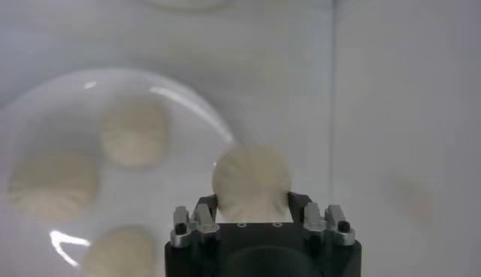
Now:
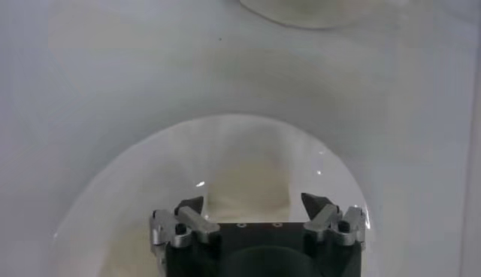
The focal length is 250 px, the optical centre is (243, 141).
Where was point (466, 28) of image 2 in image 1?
[301, 25]
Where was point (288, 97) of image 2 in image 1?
[157, 68]
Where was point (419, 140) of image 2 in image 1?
[268, 101]
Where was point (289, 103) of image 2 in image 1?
[158, 72]
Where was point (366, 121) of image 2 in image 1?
[222, 87]
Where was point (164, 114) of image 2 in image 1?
[56, 76]
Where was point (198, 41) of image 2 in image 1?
[82, 26]
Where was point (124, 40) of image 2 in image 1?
[20, 23]
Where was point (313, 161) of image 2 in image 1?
[178, 113]
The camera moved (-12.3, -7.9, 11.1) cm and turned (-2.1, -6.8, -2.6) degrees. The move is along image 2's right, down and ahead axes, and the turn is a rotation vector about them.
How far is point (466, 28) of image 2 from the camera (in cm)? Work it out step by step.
Match in image 1: (301, 25)
Lens distortion: small
With the camera's turn undone = (301, 25) rotated by (2.1, 6.8, 2.6) degrees = (341, 13)
Parallax in x = 341 - 466 = -125 px
Pixels from centre = 341 - 243 = 98 px
Depth = (focal length · move right - pixels from centre · move ahead) / parallax = (250 · (-12.3) - 98 · 11.1) / (-125) = (-3075 - 1087.8) / (-125) = -4162.8 / (-125) = 33.3 cm
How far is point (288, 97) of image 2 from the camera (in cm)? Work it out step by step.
Match in image 1: (157, 68)
Lens distortion: small
With the camera's turn undone = (157, 68) rotated by (2.1, 6.8, 2.6) degrees = (192, 57)
Parallax in x = 192 - 288 = -96 px
Pixels from centre = 192 - 243 = -51 px
Depth = (focal length · move right - pixels from centre · move ahead) / parallax = (250 · (-12.3) - (-51) · 11.1) / (-96) = (-3075 - (-566.1)) / (-96) = -2508.9 / (-96) = 26.1 cm
